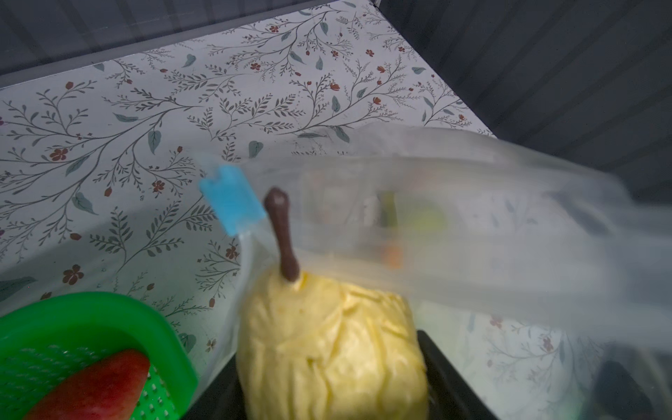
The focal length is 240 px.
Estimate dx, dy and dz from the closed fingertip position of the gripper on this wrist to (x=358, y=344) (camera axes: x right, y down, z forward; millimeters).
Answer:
(7, -18, -33)

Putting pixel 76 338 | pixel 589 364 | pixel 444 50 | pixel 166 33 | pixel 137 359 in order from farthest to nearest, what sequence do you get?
1. pixel 444 50
2. pixel 166 33
3. pixel 589 364
4. pixel 137 359
5. pixel 76 338

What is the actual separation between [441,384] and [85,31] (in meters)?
0.519

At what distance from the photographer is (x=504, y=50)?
0.422m

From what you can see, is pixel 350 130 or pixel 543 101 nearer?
pixel 350 130

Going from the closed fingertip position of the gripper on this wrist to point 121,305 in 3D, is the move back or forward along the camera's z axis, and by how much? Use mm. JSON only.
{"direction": "forward", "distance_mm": 58}

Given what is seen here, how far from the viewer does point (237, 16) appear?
42.1 cm

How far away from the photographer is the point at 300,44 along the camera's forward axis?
40.8 centimetres

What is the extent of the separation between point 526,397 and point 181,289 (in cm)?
41.4

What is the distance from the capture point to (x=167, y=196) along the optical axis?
10.72 inches

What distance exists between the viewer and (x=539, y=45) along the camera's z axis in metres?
0.384

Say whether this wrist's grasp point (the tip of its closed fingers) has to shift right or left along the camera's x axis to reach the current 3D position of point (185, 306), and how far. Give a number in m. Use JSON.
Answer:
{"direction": "left", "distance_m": 0.152}

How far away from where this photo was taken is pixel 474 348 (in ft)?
0.953

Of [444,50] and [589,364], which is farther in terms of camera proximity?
[444,50]

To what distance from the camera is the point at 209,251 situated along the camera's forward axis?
262 millimetres

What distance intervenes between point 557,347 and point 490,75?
0.439m

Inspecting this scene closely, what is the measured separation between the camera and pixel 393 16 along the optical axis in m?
0.551

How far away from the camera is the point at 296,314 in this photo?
6.2 centimetres

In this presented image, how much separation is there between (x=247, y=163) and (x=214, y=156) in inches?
1.74

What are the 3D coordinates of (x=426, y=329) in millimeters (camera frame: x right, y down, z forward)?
(109, 135, 286)

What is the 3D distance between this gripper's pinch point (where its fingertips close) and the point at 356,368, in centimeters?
3.8

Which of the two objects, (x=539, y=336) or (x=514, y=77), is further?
(x=514, y=77)

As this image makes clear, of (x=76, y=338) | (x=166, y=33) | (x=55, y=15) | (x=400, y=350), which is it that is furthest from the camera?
(x=166, y=33)

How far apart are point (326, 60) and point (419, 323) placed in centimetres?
40.8

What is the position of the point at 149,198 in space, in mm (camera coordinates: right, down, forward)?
(-212, -12, 267)

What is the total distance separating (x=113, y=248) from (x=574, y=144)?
679mm

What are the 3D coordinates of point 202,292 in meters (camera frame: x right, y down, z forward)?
(-0.140, 0.081, 0.246)
